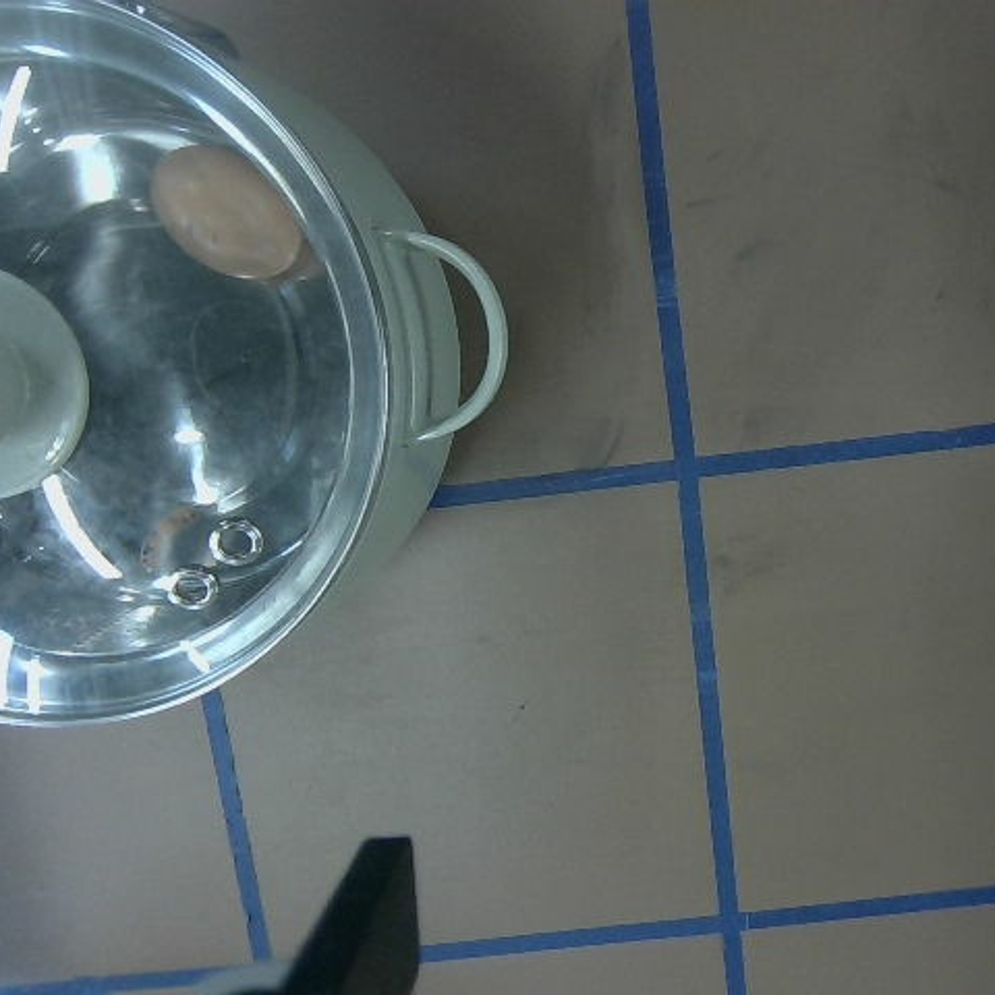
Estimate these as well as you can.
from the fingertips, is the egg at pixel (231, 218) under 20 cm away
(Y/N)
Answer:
N
